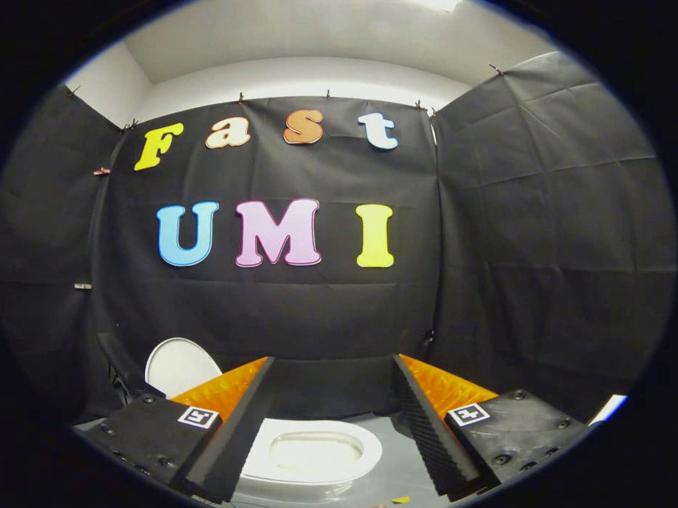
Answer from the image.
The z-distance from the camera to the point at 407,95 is 43.4 inches.
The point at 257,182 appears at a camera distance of 37.3 inches.
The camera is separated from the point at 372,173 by 40.1 inches.
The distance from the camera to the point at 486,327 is 30.1 inches.
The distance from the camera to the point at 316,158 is 39.1 inches.
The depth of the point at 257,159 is 37.5 inches.
